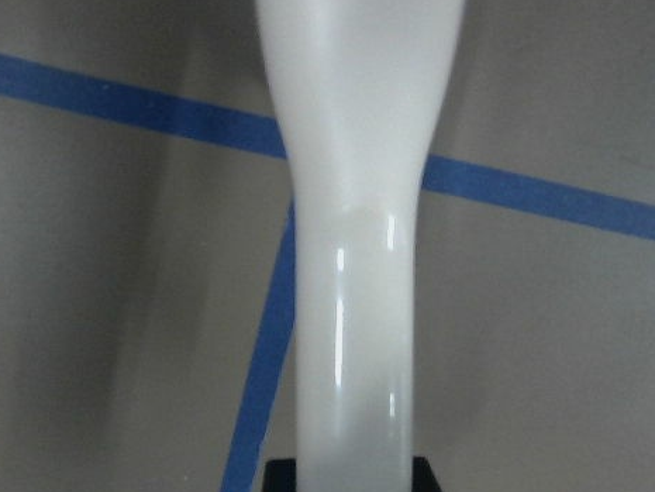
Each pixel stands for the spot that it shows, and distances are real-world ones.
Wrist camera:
[request] Length of the straight line joining the spot at pixel column 103, row 312 and the spot at pixel column 320, row 447?
[reply] approx. 8.5 centimeters
[request] Please tell me the depth of the spot at pixel column 119, row 136 as seen from the camera.
[reply] approx. 16.7 centimeters
[request] How far from the camera would you say the spot at pixel column 524, row 214 is?
[reply] approx. 18.7 centimeters
[request] What's the length of the vector from the spot at pixel column 172, row 364 to the spot at pixel column 196, row 471?
[reply] approx. 3.9 centimeters
[request] Could you estimate how far the spot at pixel column 509, row 367 is from the camera?
[reply] approx. 20.4 centimeters
[request] Tell me whether the spot at pixel column 320, row 447 is closer to the camera than the spot at pixel column 103, row 312.
[reply] yes
[request] Find the distance between the spot at pixel column 172, row 364 and the camera.
[reply] approx. 19.1 centimeters
